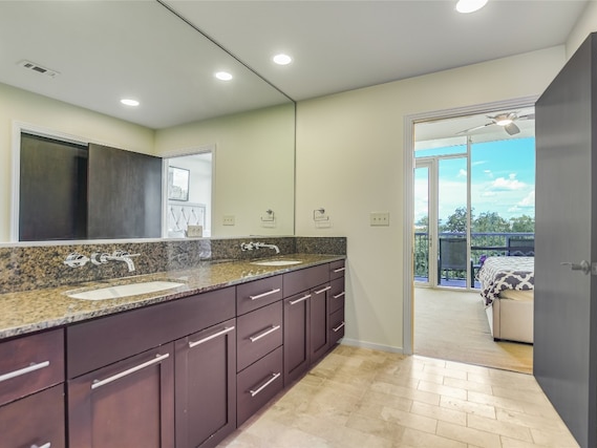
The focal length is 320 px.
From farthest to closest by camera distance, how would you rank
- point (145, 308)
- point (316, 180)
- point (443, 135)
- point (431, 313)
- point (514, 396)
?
point (443, 135)
point (431, 313)
point (316, 180)
point (514, 396)
point (145, 308)

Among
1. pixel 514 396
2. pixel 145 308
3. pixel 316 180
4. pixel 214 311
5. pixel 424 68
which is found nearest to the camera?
pixel 145 308

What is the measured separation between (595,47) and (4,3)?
256 cm

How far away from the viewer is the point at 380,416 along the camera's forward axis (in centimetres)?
186

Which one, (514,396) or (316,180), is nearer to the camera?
(514,396)

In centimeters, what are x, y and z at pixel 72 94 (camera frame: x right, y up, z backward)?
(-106, 61, -152)

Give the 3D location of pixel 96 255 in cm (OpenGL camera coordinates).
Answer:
(-99, -15, -157)

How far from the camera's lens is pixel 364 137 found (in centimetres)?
294

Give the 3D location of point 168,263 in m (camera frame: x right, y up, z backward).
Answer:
(-0.79, -0.24, -1.95)

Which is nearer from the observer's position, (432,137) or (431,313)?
(431,313)

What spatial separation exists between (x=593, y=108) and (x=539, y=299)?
1255 millimetres

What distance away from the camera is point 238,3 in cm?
188

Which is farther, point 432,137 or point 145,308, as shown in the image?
point 432,137

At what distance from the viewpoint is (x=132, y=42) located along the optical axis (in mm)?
1886

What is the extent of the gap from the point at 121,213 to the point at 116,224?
2.5 inches

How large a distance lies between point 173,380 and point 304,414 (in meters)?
0.92

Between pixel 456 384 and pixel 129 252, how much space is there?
230cm

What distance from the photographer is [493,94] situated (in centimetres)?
248

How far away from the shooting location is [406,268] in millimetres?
2769

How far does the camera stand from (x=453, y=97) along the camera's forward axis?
261cm

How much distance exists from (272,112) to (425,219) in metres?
3.76

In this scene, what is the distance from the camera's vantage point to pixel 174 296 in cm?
129

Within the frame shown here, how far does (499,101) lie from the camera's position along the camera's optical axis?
8.06ft
